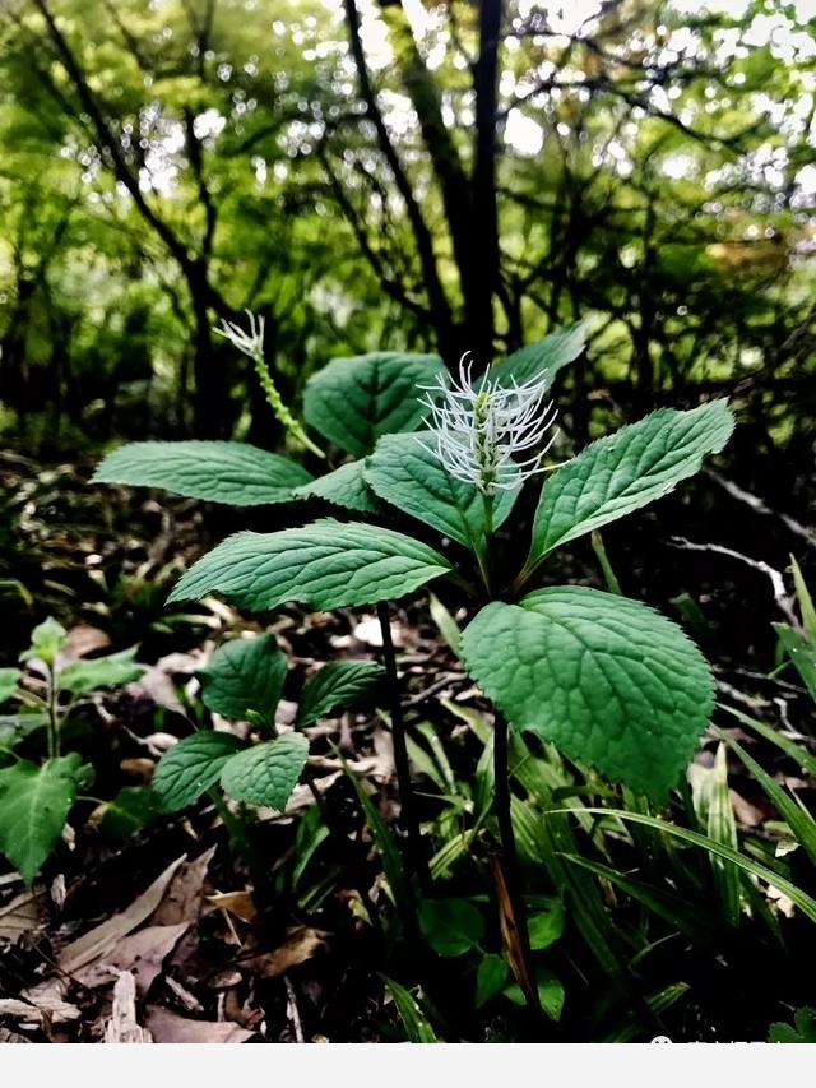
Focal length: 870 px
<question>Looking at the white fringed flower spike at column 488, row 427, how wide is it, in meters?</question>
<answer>0.047 m</answer>
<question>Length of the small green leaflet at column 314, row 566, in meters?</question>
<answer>0.091 m</answer>
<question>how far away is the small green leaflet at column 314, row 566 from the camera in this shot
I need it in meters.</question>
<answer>0.296 m</answer>
